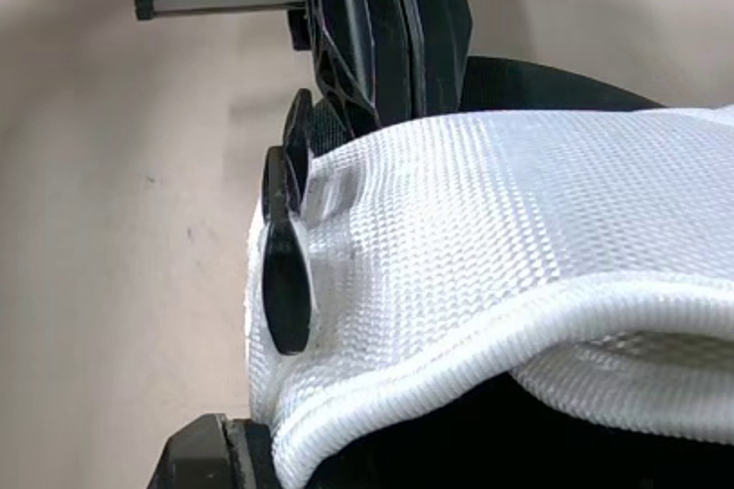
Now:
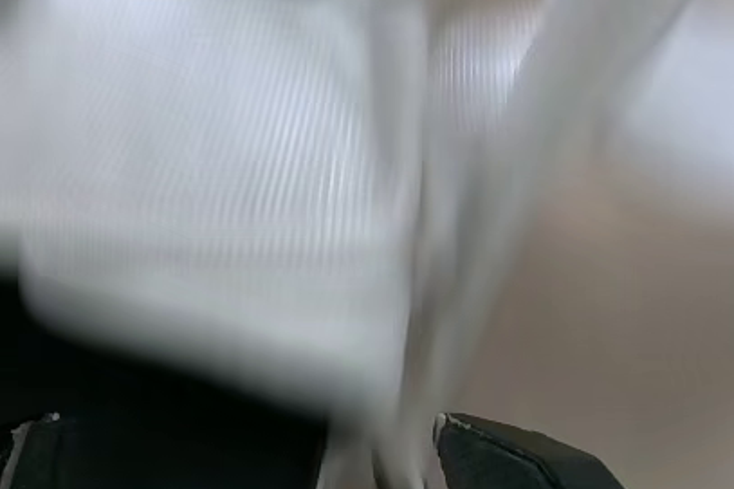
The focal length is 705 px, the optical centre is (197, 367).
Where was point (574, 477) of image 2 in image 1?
on the gripper
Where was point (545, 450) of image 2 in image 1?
on the gripper
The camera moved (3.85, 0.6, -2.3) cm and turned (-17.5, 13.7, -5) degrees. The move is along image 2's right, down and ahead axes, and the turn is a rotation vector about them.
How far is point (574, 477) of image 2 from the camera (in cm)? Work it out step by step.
Match in image 1: it moves with the camera, so can't triangulate
Depth by eye ≈ 7.3 cm
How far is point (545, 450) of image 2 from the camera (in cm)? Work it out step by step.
Match in image 1: it moves with the camera, so can't triangulate
Depth by eye ≈ 8.0 cm
